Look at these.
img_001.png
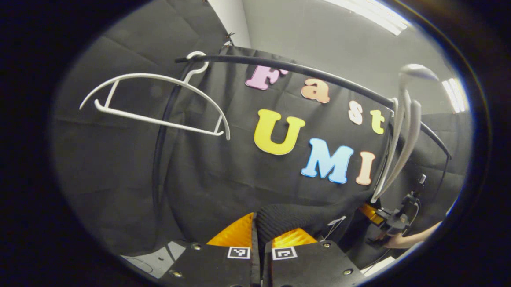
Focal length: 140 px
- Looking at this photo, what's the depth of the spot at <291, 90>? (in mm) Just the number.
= 998
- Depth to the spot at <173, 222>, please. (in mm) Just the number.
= 894
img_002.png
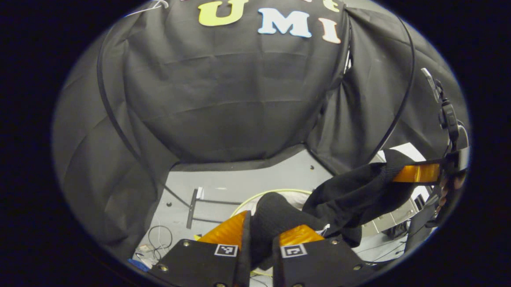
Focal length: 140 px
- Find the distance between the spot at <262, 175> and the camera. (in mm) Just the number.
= 1126
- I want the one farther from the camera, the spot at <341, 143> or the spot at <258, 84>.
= spot at <341, 143>
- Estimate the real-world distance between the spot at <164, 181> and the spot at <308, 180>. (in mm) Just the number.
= 1278
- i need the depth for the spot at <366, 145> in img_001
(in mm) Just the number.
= 952
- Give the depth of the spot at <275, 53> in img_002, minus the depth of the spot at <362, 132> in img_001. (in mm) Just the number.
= -250
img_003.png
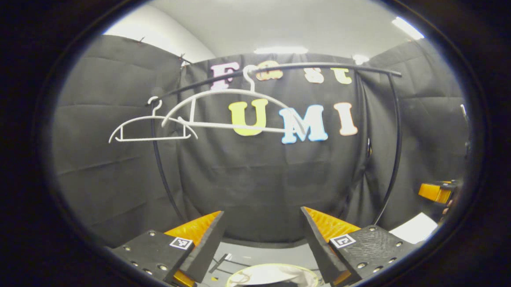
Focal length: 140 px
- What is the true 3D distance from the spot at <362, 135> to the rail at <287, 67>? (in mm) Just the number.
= 1122
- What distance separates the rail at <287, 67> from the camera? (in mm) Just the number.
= 316
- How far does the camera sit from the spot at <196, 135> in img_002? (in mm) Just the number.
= 1013
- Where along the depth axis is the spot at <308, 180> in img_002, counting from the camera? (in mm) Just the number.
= 1024
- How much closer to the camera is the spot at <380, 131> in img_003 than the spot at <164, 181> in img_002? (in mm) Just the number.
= 254
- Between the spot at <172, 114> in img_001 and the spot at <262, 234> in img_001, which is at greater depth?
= spot at <172, 114> in img_001
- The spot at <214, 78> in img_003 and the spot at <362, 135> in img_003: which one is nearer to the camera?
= spot at <214, 78> in img_003
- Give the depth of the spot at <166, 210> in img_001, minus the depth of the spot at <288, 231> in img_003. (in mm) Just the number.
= -224
